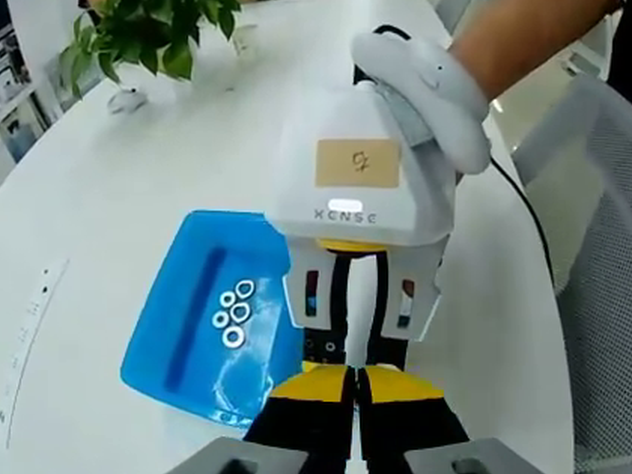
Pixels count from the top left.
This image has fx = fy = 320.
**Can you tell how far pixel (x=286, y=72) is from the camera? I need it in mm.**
587 mm

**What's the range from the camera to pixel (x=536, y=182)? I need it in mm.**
328 mm

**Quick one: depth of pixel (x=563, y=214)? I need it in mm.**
288 mm

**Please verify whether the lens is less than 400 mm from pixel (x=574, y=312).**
yes

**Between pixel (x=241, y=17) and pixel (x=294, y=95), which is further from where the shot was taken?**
pixel (x=241, y=17)

